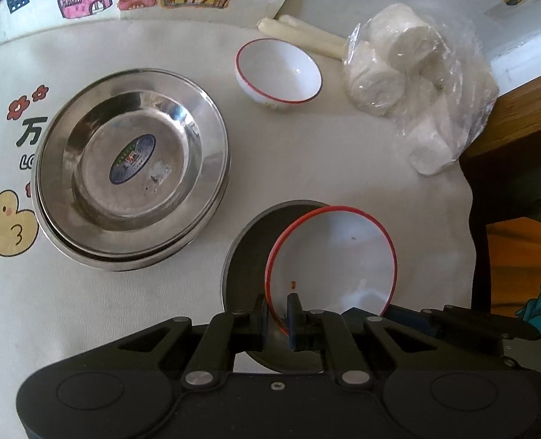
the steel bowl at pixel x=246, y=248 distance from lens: 0.167 metres.
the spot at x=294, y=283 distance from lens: 0.162 metres.
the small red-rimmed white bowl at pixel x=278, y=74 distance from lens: 0.265 metres.
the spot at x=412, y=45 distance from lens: 0.195 metres.
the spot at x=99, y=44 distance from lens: 0.205 metres.
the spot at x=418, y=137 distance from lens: 0.265 metres.
